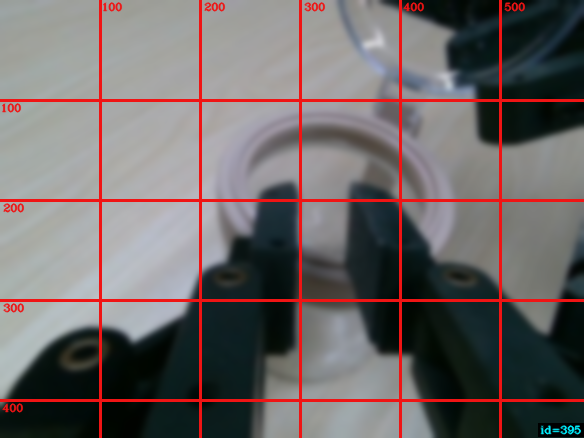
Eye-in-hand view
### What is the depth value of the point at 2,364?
6.9 inches

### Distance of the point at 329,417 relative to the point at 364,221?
4.7 inches

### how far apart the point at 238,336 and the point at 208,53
13.3 inches

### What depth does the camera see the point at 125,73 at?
12.6 inches

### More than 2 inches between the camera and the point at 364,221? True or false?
true

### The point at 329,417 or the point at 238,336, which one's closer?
the point at 238,336

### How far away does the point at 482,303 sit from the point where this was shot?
2.6 inches

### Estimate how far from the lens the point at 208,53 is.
13.7 inches

